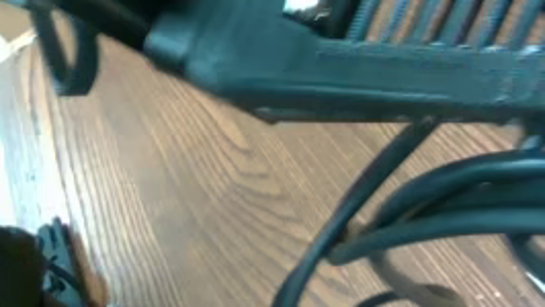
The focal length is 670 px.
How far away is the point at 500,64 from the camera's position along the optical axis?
11.6 cm

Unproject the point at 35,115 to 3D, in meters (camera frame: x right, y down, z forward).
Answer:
(-0.312, -0.049, 0.838)

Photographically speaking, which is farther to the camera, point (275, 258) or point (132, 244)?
point (132, 244)

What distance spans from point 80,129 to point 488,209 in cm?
71.4

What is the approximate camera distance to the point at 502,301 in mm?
483

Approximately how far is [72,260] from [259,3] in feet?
1.859

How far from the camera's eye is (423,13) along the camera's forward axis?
120mm

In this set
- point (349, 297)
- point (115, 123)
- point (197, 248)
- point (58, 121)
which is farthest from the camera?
point (58, 121)

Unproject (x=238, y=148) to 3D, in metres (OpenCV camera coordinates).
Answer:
(-0.035, -0.005, 0.660)

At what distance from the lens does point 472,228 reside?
0.122 meters

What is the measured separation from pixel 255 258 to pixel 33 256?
186mm

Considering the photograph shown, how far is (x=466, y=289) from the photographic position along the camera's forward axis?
49.6cm

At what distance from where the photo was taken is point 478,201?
122 mm

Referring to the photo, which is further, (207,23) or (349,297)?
(349,297)

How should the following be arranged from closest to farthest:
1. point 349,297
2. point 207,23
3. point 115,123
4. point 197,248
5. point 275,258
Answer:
point 207,23, point 349,297, point 275,258, point 197,248, point 115,123

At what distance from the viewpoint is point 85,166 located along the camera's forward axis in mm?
733

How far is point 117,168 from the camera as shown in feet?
2.325

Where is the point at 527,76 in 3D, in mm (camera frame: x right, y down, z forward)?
(40, -13, 116)

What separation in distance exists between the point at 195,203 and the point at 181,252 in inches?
2.08

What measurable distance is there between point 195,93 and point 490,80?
63.4cm

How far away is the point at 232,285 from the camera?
1.858 feet

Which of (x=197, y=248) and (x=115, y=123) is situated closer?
(x=197, y=248)
